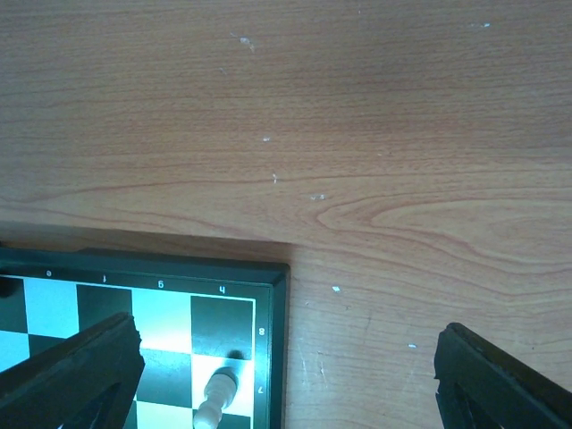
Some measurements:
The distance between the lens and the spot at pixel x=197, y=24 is 169 mm.
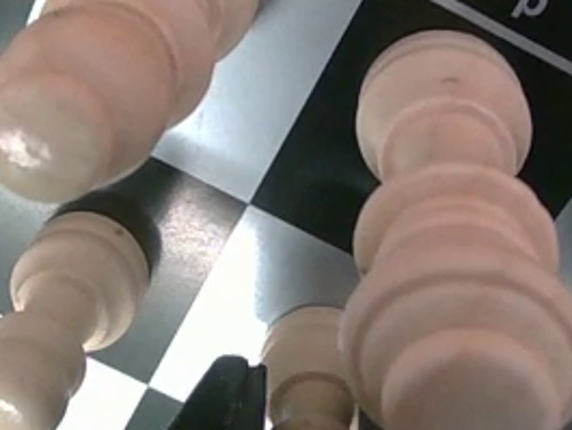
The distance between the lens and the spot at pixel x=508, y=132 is 77 mm.
